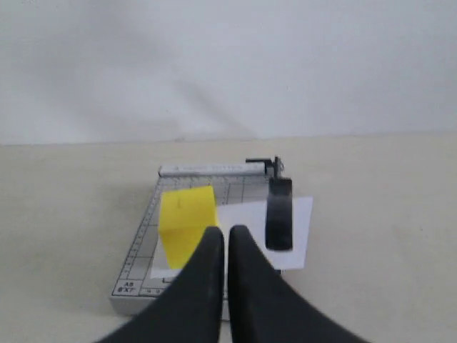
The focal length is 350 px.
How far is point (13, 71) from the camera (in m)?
0.645
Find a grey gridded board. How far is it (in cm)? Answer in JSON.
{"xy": [136, 289], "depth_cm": 37.6}
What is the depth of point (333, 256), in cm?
42.6
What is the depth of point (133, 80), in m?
0.623
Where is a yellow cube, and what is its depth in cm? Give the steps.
Position in the image: (188, 210)
Opposite edges: (159, 231), (217, 223)
Apparent span = sqrt((217 - 159)^2 + (231 - 223)^2) = 59 px
Real span ≈ 6.0 cm
Depth = focal length * real span / apparent span = 350 * 6.0 / 59 = 35.6 cm
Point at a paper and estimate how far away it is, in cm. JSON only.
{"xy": [245, 214], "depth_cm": 44.8}
